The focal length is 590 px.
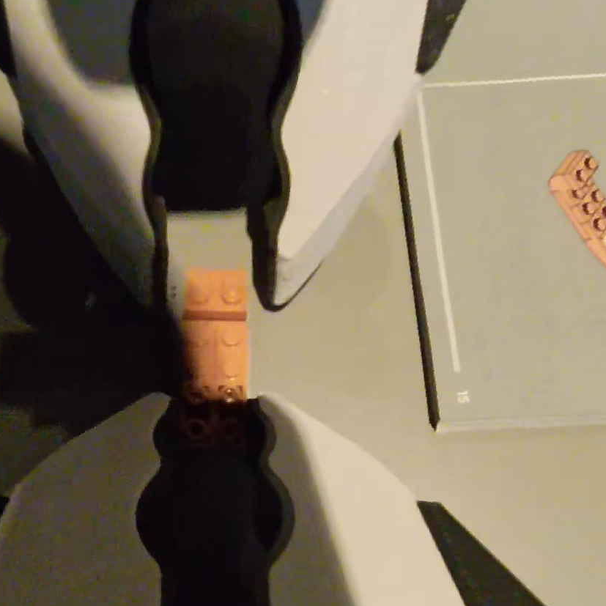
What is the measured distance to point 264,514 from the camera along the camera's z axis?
0.100 meters

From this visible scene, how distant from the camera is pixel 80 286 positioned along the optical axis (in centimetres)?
15.5

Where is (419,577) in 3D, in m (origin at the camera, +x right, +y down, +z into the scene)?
(0.016, 0.038, 0.078)

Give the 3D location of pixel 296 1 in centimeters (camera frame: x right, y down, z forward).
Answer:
(-0.3, -4.7, 11.4)

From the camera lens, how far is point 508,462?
147 mm

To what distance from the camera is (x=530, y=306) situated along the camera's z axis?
163 millimetres

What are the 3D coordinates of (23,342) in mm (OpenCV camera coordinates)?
(-73, 11, 147)

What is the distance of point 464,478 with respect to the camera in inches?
5.69

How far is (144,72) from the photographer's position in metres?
0.121

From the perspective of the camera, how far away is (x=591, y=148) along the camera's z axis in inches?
7.25

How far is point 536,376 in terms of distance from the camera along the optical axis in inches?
6.08

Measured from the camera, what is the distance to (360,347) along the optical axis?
157 mm
